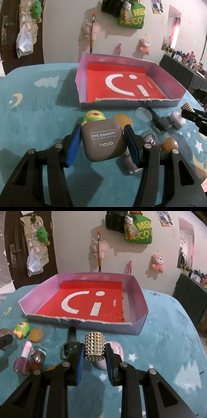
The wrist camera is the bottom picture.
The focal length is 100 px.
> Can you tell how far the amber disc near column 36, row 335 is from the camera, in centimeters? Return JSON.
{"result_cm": 17.4}
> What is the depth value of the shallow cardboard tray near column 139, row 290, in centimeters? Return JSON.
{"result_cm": 23.3}
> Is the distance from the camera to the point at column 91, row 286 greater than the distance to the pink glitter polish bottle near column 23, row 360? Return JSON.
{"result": true}
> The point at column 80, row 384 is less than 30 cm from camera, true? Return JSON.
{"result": true}
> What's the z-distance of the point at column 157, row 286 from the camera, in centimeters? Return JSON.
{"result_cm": 123.1}
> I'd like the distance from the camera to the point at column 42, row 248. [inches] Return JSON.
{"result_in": 31.6}
